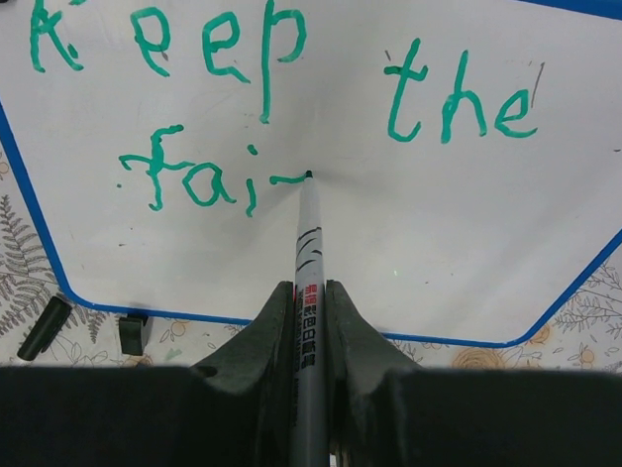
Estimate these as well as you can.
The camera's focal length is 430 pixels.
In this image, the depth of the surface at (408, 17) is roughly 15 cm.
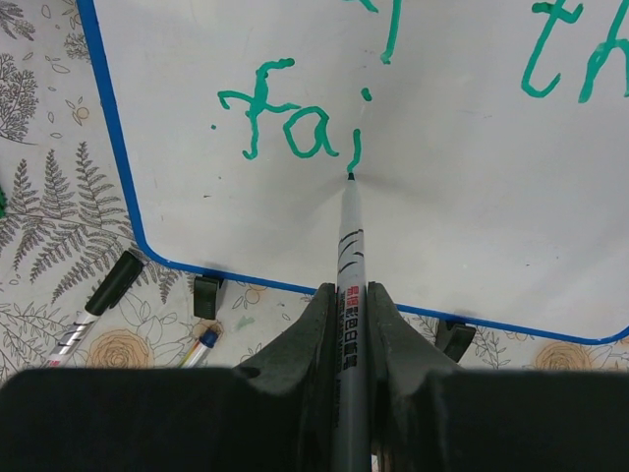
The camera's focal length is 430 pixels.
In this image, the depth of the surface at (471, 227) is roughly 21 cm.
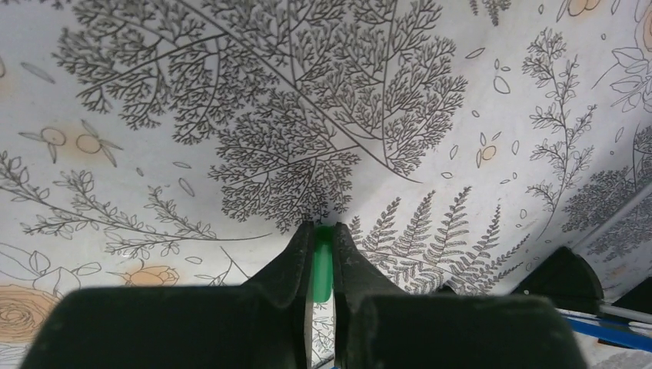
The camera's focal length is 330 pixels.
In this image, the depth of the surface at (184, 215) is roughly 13 cm.
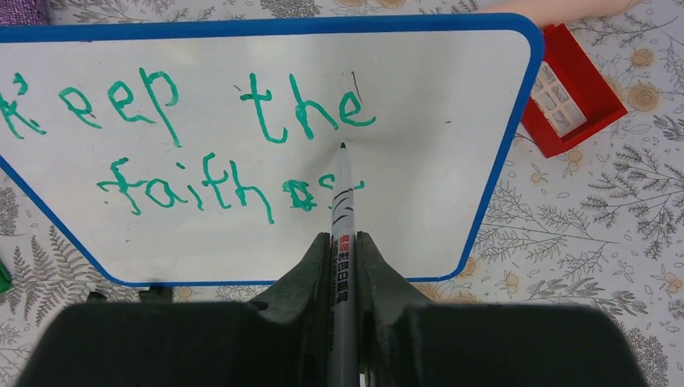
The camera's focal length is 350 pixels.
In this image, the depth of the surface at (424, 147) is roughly 20 cm.
